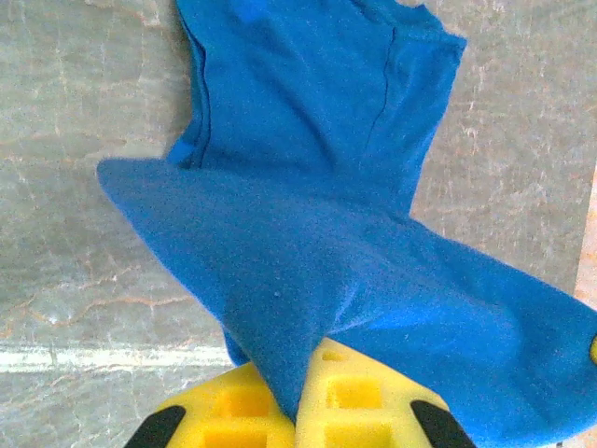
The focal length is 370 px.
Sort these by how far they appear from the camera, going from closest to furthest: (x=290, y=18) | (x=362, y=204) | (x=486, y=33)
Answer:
(x=290, y=18)
(x=362, y=204)
(x=486, y=33)

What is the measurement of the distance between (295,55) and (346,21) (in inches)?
2.83

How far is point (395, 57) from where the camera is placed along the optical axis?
0.334m

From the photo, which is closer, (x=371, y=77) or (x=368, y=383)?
(x=368, y=383)

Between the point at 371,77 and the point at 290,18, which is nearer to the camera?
the point at 290,18

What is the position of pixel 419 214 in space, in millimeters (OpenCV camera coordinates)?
(130, -11, 381)

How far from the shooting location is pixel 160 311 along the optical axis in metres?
0.252

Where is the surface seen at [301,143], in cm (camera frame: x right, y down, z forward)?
(0.6, -6.4, 29.0)

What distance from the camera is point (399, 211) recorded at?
1.130 feet

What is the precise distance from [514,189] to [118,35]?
0.478 m

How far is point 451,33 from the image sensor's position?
1.277 ft

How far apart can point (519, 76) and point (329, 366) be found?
0.530 meters

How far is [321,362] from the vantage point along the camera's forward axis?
0.249 feet

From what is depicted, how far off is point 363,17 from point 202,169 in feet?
0.667

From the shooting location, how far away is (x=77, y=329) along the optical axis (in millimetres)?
226

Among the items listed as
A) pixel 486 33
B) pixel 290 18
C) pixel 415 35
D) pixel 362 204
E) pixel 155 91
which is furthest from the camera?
pixel 486 33

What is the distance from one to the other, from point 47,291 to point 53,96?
0.374 ft

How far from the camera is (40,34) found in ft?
0.671

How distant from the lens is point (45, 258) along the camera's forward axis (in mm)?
214

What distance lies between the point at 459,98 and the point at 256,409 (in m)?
0.424

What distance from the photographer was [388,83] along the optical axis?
0.331m

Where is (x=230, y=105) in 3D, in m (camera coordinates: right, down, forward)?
(-0.045, -0.084, 0.259)

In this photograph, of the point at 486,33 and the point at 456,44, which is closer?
the point at 456,44
